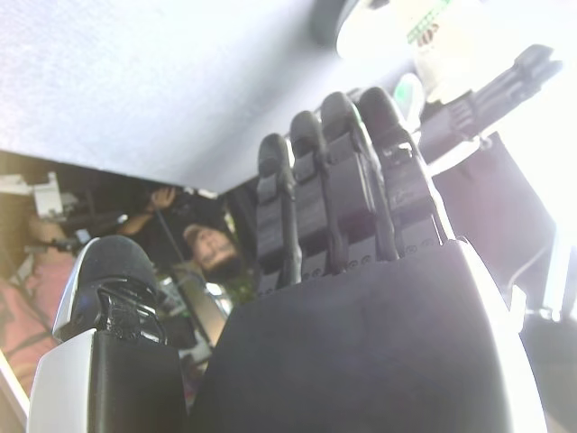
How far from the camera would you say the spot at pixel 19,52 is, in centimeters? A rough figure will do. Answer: 21 centimeters, roughly.
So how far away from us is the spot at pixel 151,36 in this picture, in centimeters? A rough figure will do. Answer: Looks like 25 centimeters.
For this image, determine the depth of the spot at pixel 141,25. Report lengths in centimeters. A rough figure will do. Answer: Around 24 centimeters.
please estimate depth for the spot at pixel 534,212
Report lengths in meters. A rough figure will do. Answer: The depth is 0.60 meters.
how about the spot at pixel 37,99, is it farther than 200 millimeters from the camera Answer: yes
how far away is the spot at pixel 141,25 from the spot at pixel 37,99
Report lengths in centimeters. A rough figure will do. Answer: Looks like 12 centimeters.
